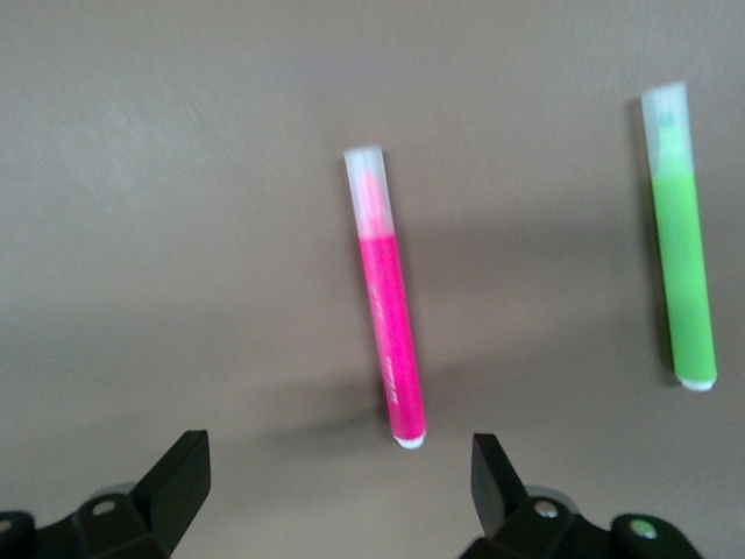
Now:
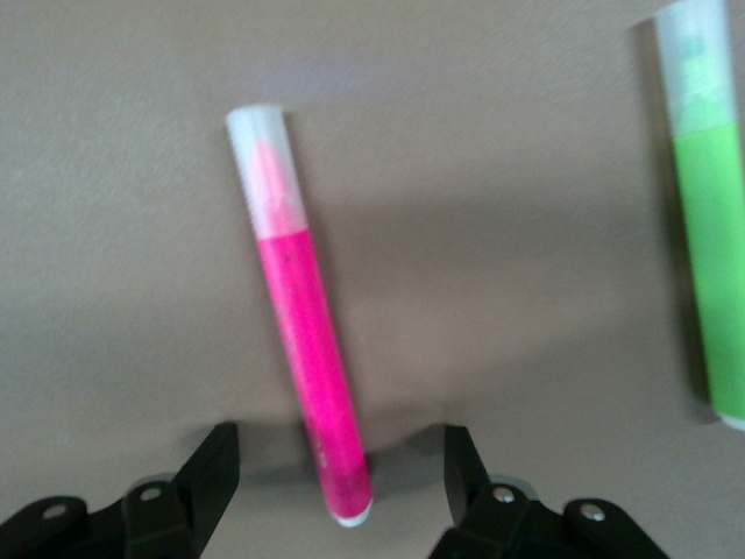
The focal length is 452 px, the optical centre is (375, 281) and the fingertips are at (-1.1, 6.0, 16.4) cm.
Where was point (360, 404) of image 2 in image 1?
[422, 361]
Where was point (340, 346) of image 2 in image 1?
[409, 318]
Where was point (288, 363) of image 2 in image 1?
[374, 328]
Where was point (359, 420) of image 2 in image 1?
[421, 373]
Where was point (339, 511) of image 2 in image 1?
[402, 436]
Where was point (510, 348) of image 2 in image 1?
[531, 327]
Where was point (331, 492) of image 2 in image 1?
[397, 421]
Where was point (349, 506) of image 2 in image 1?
[410, 432]
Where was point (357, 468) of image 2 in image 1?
[418, 406]
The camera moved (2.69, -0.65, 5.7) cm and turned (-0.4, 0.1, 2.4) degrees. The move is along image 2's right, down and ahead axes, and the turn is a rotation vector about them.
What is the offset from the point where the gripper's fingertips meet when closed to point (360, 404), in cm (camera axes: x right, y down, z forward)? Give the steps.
Same point in image 1: (422, 361)
Lens distortion: small
With the camera's turn undone = (422, 361) rotated by (0.4, -0.1, -2.4) degrees = (424, 356)
Shift in x = 424 − 360 = 64 px
Pixels from centre = 424 − 375 = 49 px
Depth = (focal length × move right − pixels from centre × move ahead) ÷ shift = (452 × 2.69 − 49 × 5.7) ÷ 64 = (1215.88 − 279.3) ÷ 64 = 936.58 ÷ 64 = 14.6 cm
Right of the camera = (x − centre x) × depth ÷ focal length = (360 − 375) × 14.6 ÷ 452 = -0.5 cm
Down from the camera = (y − centre y) × depth ÷ focal length = (404 − 281) × 14.6 ÷ 452 = 4.0 cm
From the fingertips = (right, down, depth) − fingertips = (-0.5, 4.0, 14.6) − (-1.1, 6.0, 16.4) = (0.6, -2.0, -1.8) cm
Between the fingers? no
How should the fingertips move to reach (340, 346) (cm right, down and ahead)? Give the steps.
Same point in image 1: (409, 318)
Lens distortion: small
With the camera's turn undone = (409, 318) rotated by (0.4, -0.1, -2.4) degrees = (410, 313)
Shift in x = 410 − 340 = 70 px
Pixels from centre = 410 − 375 = 35 px
Depth = (focal length × move right − pixels from centre × move ahead) ÷ shift = (452 × 2.69 − 35 × 5.7) ÷ 70 = (1215.88 − 199.5) ÷ 70 = 1016.38 ÷ 70 = 14.5 cm
Right of the camera = (x − centre x) × depth ÷ focal length = (340 − 375) × 14.5 ÷ 452 = -1.1 cm
Down from the camera = (y − centre y) × depth ÷ focal length = (346 − 281) × 14.5 ÷ 452 = 2.1 cm
From the fingertips = (right, down, depth) − fingertips = (-1.1, 2.1, 14.5) − (-1.1, 6.0, 16.4) = (0.0, -3.9, -1.9) cm
Between the fingers? no
